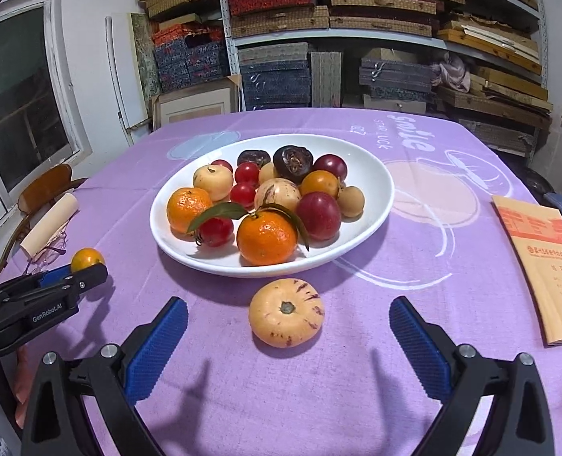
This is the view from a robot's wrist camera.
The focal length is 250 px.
i need the depth for the pale purple-streaked round fruit @ x=287, y=312
Answer in a sentence.
=> The camera is 14 cm from the pale purple-streaked round fruit @ x=287, y=312.
What is the depth value of point x=231, y=399? Tell me briefly.
=> Looks like 12 cm.
Which has the larger depth value, point x=167, y=417 or the white oval plate @ x=372, y=204? Answer in a sentence.
=> The white oval plate @ x=372, y=204 lies farther out.
For this image, is the table @ x=372, y=407 less than 6 cm away from the camera?
=> no
Estimate the distance from the camera to point x=254, y=91. Tell me briefly.
=> 126 cm, roughly.
